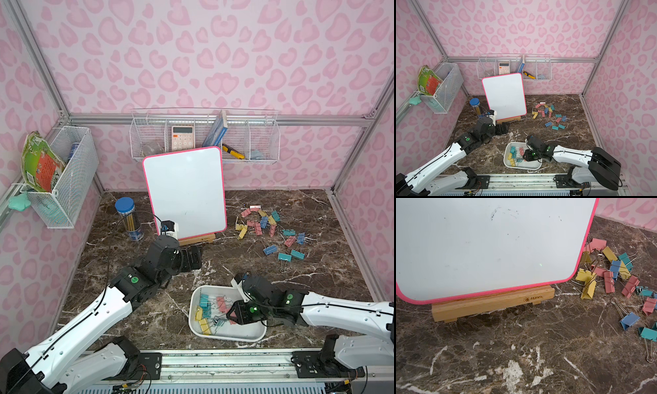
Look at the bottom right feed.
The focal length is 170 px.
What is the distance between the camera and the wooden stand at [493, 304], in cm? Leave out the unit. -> 27.5
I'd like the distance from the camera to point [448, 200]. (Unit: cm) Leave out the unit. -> 19.7
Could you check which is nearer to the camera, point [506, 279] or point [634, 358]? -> point [506, 279]
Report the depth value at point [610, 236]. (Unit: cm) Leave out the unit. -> 53.2
